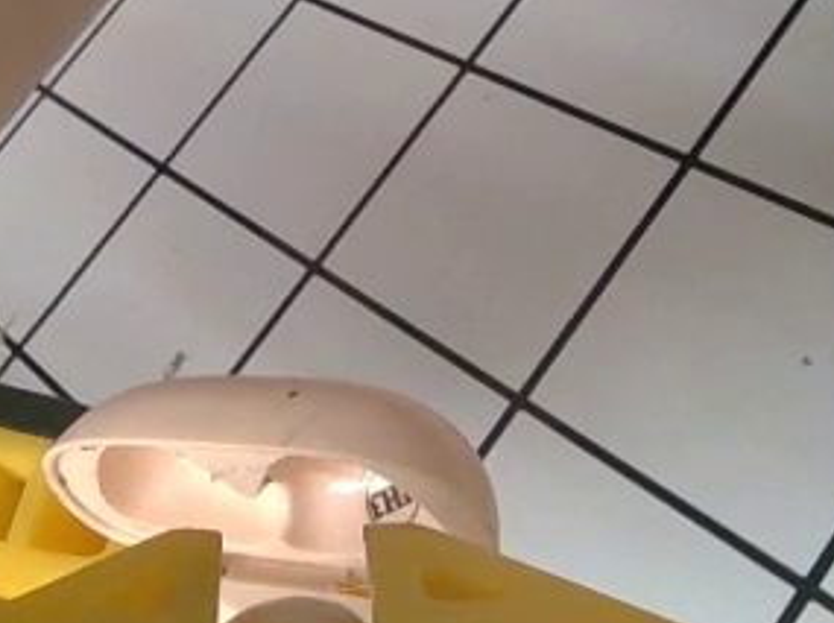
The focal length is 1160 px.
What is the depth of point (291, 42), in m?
0.512
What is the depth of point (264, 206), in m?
0.472
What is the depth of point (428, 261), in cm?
42.1
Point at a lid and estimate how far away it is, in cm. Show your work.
Pixel: (285, 463)
Opposite edges: (270, 378), (270, 571)
Size in pixels = 571 - 378 = 193 px
Actual size ~ 2.1 cm
Depth = focal length * actual size / size in pixels = 1160 * 2.1 / 193 = 12.6 cm
